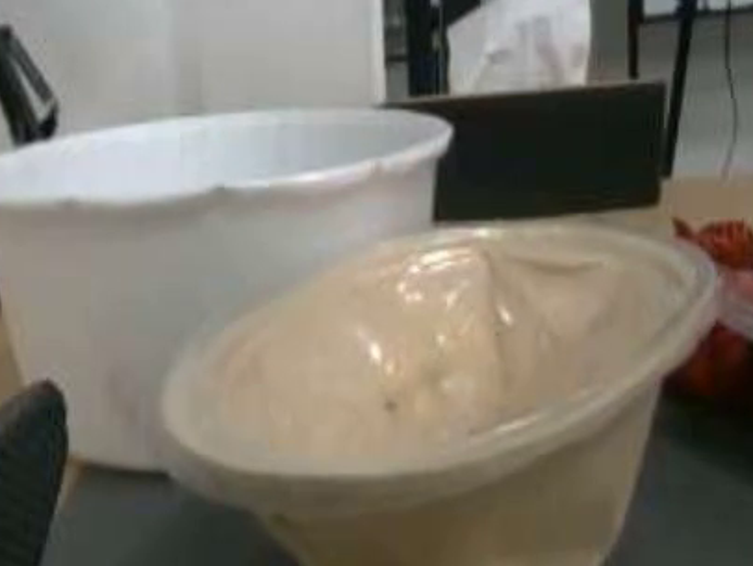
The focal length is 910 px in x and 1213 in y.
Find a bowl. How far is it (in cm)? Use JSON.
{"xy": [138, 232], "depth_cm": 31.7}
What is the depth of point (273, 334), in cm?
29.3
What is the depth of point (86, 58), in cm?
79.0
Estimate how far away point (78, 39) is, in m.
0.787
